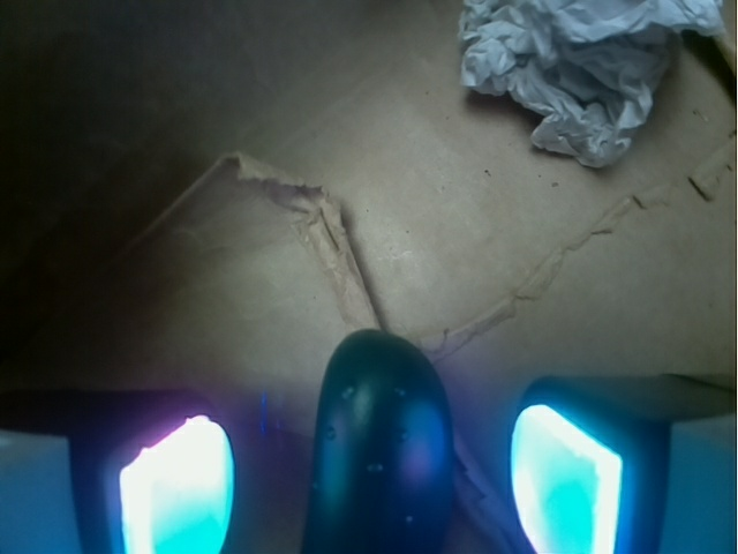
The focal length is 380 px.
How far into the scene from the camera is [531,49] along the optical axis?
6.3 cm

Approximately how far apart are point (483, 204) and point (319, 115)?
0.139ft

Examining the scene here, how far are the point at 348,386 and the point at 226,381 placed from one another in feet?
0.13

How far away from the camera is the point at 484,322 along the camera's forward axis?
0.08 meters

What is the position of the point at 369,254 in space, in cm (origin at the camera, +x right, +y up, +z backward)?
(0.4, 0.6, -8.4)

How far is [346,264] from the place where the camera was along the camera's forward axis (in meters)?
0.08

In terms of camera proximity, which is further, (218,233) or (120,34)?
(218,233)

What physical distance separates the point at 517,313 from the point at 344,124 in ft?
0.19

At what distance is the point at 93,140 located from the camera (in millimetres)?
76

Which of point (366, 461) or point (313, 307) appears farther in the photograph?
point (313, 307)

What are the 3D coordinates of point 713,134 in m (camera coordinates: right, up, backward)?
(0.081, 0.033, -0.075)

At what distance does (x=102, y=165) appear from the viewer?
81mm

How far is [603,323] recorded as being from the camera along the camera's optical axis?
7.6 cm

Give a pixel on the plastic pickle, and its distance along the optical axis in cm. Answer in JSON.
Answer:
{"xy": [376, 444], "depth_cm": 5.5}

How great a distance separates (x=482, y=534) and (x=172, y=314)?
83 mm

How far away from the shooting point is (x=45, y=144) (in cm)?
7.1

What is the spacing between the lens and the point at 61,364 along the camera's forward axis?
92 millimetres
